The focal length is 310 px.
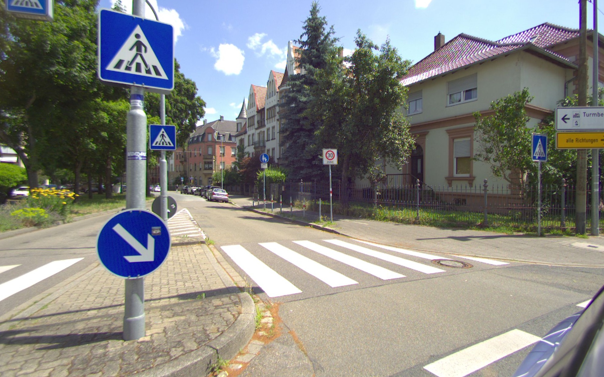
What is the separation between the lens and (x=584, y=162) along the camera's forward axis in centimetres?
1247

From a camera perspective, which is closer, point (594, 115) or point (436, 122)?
point (594, 115)

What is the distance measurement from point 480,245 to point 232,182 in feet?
151

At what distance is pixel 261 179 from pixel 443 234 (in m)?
24.3

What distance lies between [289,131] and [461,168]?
38.4ft

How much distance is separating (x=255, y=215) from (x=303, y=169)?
19.4ft

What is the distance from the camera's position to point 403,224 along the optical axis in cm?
1162

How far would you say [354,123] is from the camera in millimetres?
14733

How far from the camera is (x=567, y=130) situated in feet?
31.5

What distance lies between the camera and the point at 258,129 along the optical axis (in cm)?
5285

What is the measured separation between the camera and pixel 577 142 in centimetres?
956

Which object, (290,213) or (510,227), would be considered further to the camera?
(290,213)

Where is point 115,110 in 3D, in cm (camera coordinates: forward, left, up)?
(2094, 1255, 505)

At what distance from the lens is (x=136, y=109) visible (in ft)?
80.5

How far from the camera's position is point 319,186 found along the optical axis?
73.9 ft

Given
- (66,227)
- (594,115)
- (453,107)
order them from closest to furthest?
(594,115) → (66,227) → (453,107)

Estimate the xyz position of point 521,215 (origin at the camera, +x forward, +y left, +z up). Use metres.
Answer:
(12.02, -8.32, -1.00)

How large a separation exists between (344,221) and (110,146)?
21.3m

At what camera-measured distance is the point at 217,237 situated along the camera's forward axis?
8.97m

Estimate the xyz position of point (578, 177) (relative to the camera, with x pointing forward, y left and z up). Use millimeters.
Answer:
(13529, -11771, 454)

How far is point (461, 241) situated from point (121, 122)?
20.9 m

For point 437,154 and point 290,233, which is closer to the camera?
point 290,233

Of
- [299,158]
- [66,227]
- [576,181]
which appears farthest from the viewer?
[299,158]
